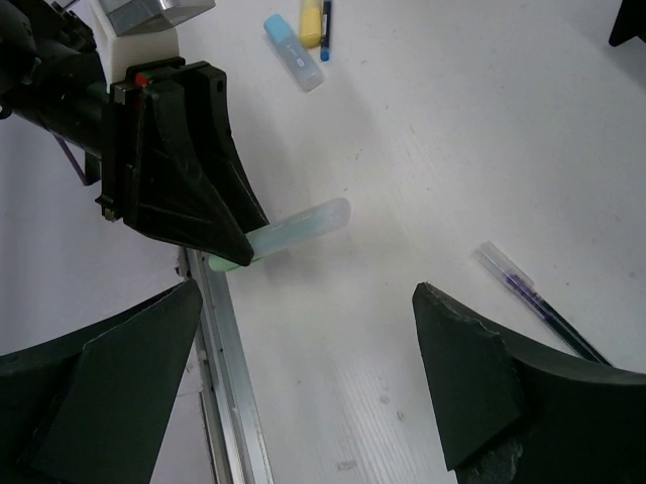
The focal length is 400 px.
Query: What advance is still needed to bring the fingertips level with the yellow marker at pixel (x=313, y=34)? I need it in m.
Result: Approx. 0.357 meters.
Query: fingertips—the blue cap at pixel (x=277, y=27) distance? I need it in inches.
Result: Approx. 15.4 inches.
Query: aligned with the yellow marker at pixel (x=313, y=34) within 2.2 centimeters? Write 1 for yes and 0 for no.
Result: 0
